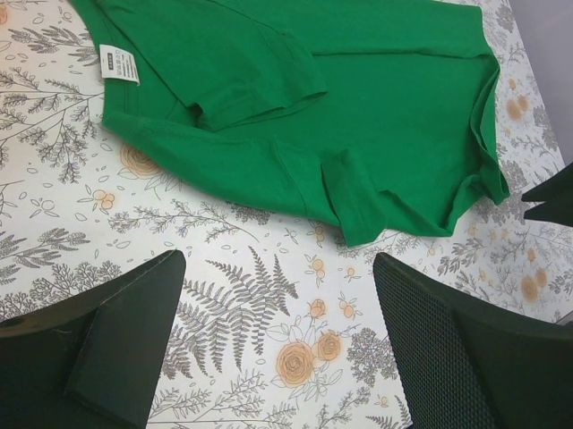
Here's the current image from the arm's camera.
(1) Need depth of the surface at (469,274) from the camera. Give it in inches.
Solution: 18.4 inches
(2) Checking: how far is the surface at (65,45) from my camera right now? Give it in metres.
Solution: 0.295 metres
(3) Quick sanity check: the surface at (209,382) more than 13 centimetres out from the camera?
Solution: yes
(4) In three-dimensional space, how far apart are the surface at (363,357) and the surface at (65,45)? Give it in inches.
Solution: 16.0 inches
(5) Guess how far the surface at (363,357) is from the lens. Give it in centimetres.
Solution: 36.8 centimetres
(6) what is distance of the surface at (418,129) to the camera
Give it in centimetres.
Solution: 47.3 centimetres
